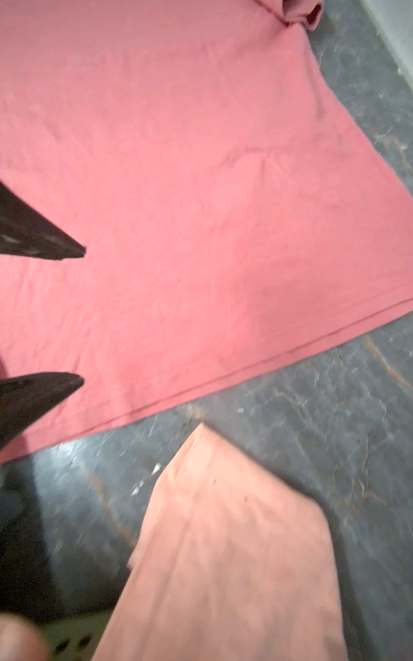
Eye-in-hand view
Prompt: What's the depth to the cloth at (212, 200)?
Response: Approximately 25.0 cm

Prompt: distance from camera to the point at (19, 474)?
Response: Approximately 20.3 cm

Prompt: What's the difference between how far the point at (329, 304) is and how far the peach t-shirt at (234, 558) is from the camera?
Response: Approximately 7.2 cm

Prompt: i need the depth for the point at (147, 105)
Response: Approximately 27.2 cm

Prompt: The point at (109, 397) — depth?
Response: Approximately 21.4 cm

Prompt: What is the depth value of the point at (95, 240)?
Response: Approximately 24.3 cm

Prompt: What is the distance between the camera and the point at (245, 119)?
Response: Approximately 26.9 cm

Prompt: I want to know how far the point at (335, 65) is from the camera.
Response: Approximately 28.4 cm

